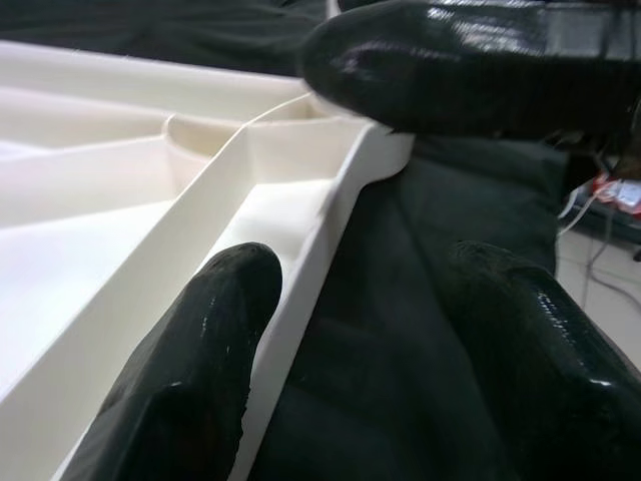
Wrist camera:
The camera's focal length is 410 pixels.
1. Out of the point at (x=233, y=41) and the point at (x=617, y=15), which one is the farther away? Use a full sentence.
Of the pair the point at (x=233, y=41) and the point at (x=617, y=15), the one farther out is the point at (x=233, y=41).
2. From where the camera stands, is the point at (x=142, y=158) or the point at (x=512, y=294) closer? Use a full sentence.
For the point at (x=142, y=158) versus the point at (x=512, y=294), closer to the camera is the point at (x=512, y=294).
3. the point at (x=244, y=217) or the point at (x=451, y=80) nearer to camera
Use a full sentence.
Of the point at (x=244, y=217) and the point at (x=451, y=80), the one in front from the camera's view is the point at (x=451, y=80).
4. For this image, determine the depth of the point at (x=275, y=423). Give it in inches. Use a full sentence.
From where the picture was taken, the point at (x=275, y=423) is about 4.9 inches away.
